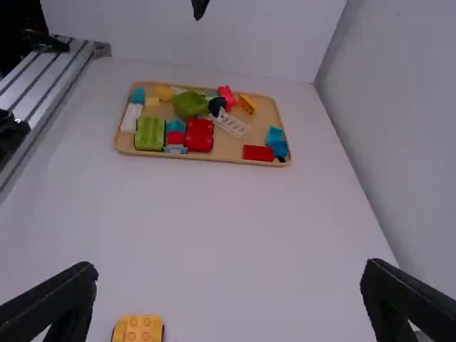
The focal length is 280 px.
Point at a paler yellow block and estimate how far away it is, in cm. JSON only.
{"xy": [132, 328], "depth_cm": 33.2}
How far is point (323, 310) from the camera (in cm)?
41.2
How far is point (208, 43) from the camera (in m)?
0.792
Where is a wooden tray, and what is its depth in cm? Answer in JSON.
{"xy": [226, 149], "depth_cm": 60.8}
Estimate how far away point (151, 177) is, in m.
0.525
